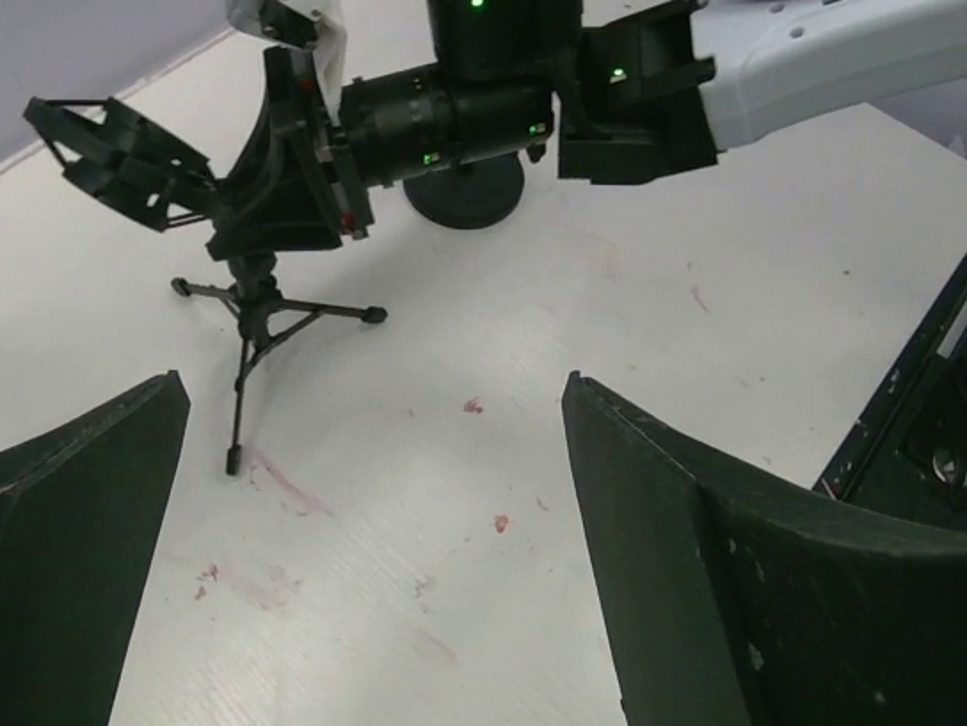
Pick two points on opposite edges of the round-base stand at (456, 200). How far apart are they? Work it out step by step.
Physical span ≈ 10.5 cm
Edge pixels: (416, 210), (523, 184)
Apparent span = √((523 − 416)² + (210 − 184)²) = 110 px
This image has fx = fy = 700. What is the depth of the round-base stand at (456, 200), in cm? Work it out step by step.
Depth = focal length × physical span / apparent span = 700 × 10.5 / 110 = 66.8 cm
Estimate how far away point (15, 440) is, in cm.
53.0
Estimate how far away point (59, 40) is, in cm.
63.2
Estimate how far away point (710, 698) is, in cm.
8.1
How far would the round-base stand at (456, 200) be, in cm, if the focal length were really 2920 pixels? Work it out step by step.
Depth = focal length × physical span / apparent span = 2920 × 10.5 / 110 = 278.7 cm
